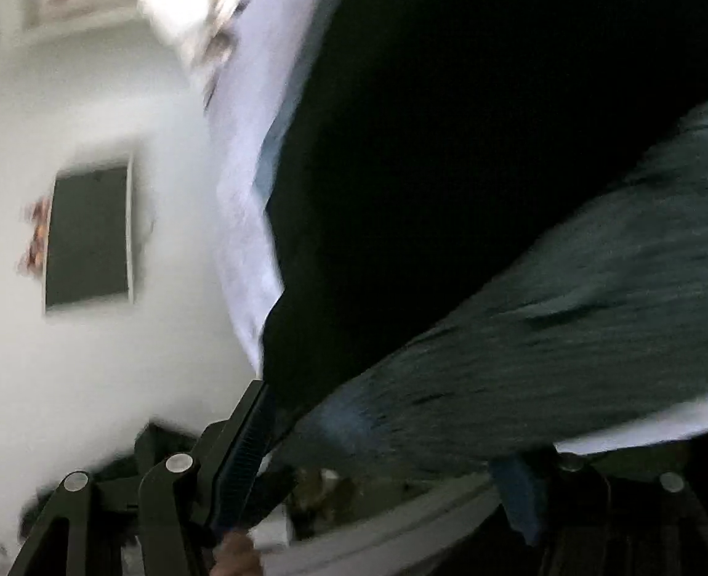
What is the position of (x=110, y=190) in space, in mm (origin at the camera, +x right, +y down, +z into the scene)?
(-1100, -438, 1415)

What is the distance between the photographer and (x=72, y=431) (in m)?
1.035

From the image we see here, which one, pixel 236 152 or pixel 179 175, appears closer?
pixel 236 152

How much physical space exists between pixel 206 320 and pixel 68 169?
1028 mm

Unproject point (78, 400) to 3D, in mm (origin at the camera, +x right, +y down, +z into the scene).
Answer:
(-1025, 410, 1089)

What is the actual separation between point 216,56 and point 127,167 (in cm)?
106.4

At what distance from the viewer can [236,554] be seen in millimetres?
213

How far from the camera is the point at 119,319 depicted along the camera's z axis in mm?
1272

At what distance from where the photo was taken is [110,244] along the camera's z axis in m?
1.345

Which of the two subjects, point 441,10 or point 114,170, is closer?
point 441,10

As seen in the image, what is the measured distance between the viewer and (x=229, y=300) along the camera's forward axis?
2.583 feet

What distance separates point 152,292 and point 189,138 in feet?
2.632

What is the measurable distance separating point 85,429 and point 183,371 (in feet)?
1.538

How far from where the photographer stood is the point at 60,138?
4.455ft

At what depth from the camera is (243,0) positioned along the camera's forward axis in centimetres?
49.1

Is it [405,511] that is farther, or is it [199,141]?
[199,141]

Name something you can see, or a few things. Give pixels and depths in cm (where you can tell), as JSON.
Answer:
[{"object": "grey mottled band", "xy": [657, 271]}, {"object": "dark panel", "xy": [88, 234], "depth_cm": 131.3}, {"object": "black pants", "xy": [503, 86]}]

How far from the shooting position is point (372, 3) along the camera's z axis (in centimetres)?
17.3
